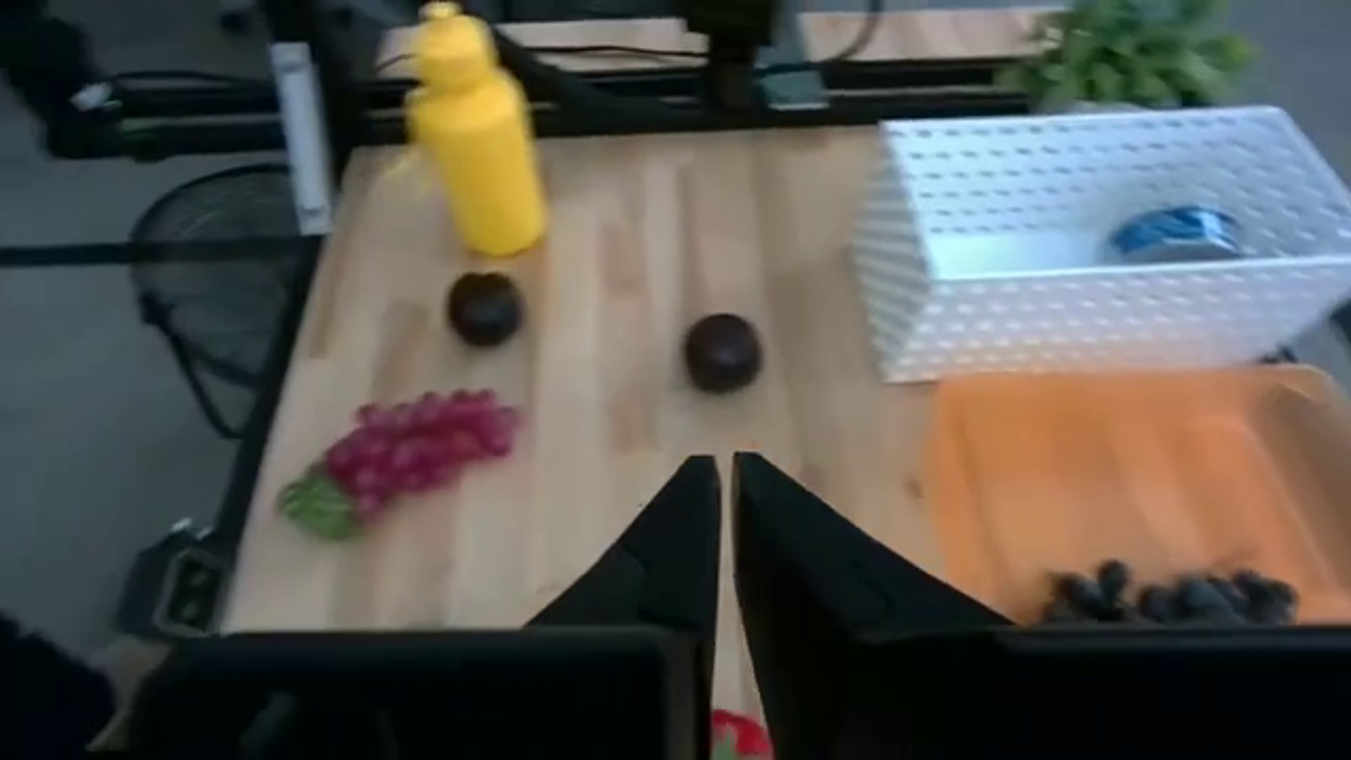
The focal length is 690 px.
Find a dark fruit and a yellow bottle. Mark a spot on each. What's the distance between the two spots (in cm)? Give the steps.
Dark fruit: at (486, 307), depth ≈ 49.1 cm
Yellow bottle: at (467, 104), depth ≈ 45.9 cm
Offset across the image ≈ 13.3 cm
Depth offset = 49.1 - 45.9 = 3.2 cm
Distance = sqrt(offset across the image^2 + depth offset^2) = sqrt(13.3^2 + 3.2^2) = 13.7 cm
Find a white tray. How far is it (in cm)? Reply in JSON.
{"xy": [1001, 292], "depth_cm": 41.4}
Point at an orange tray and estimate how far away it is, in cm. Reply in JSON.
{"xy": [1174, 471], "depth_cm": 46.6}
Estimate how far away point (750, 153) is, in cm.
64.0
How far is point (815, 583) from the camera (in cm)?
6.8
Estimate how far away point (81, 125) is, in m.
0.620
